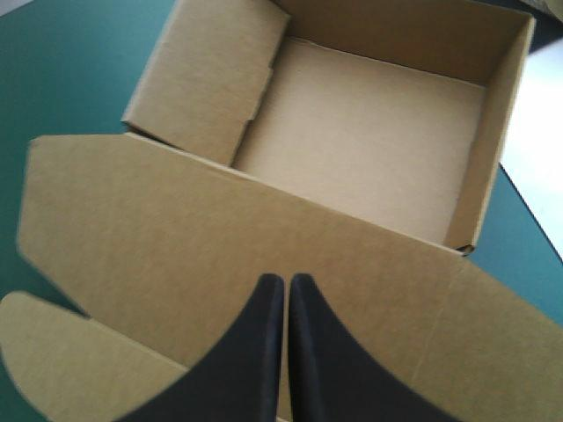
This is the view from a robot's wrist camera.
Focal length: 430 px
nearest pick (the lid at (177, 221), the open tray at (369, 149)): lid
